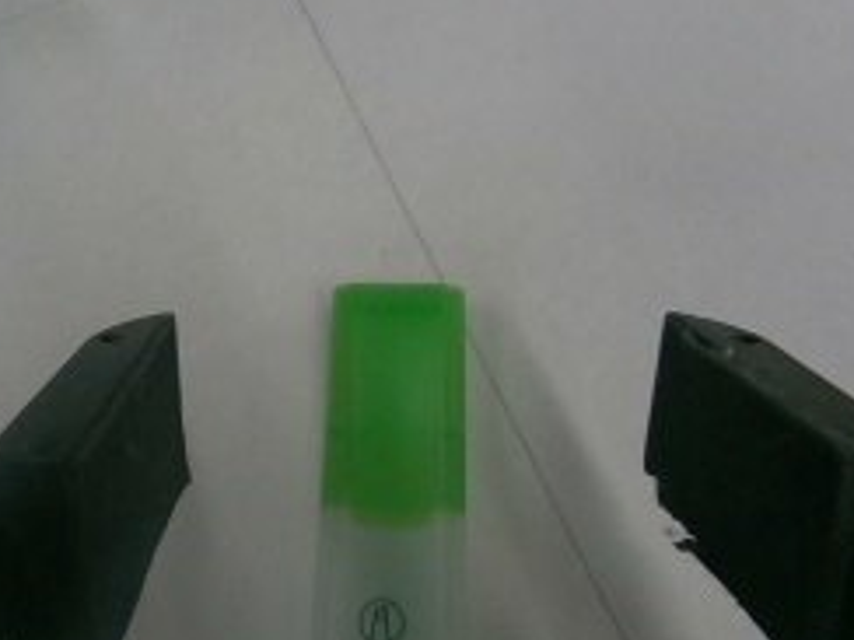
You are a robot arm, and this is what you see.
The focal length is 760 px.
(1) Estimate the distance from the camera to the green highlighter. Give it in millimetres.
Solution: Maybe 116 millimeters.
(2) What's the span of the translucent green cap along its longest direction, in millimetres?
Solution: I'd guess 40 millimeters.
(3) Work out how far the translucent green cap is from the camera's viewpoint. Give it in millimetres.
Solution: It's about 123 millimeters away.
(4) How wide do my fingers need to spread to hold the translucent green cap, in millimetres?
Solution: Approximately 22 millimeters.
